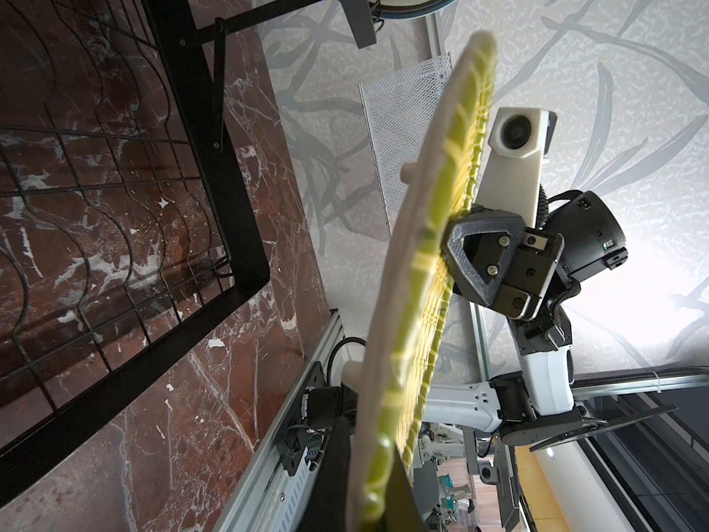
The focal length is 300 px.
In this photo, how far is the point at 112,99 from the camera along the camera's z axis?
0.288m

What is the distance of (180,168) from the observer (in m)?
0.355

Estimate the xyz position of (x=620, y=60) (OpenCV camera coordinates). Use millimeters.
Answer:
(548, -397, 589)

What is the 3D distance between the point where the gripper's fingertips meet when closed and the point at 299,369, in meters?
0.490

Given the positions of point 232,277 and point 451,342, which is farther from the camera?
point 451,342

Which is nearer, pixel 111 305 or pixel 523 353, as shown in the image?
pixel 111 305

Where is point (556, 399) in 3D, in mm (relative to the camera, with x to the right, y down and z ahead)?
(297, 183, 425)

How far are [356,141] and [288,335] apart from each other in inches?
17.81

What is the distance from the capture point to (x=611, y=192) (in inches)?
25.57

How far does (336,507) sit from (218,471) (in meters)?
0.349

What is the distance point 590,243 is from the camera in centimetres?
25.1

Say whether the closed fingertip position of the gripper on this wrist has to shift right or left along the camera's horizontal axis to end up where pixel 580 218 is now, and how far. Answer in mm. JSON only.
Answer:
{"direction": "right", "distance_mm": 196}

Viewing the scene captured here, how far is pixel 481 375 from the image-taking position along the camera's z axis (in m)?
0.781

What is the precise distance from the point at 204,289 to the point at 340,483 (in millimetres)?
341

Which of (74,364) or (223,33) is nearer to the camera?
(74,364)

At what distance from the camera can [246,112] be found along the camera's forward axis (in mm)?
533

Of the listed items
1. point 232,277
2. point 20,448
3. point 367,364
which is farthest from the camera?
point 232,277

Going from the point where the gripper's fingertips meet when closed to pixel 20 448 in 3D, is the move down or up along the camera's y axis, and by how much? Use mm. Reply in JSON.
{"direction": "down", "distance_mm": 41}

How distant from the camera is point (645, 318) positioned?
70.1 centimetres

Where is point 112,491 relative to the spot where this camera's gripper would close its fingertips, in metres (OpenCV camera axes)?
(-0.186, 0.110, 0.137)

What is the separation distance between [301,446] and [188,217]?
36.0 cm

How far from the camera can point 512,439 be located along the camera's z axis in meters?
0.469

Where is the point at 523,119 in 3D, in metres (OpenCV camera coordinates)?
(0.122, -0.099, 0.210)

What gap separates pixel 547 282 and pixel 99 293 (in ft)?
1.140

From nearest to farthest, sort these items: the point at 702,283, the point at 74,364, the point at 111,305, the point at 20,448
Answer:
the point at 20,448, the point at 74,364, the point at 111,305, the point at 702,283

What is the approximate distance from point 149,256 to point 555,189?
0.776 m

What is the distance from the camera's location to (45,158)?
228 mm
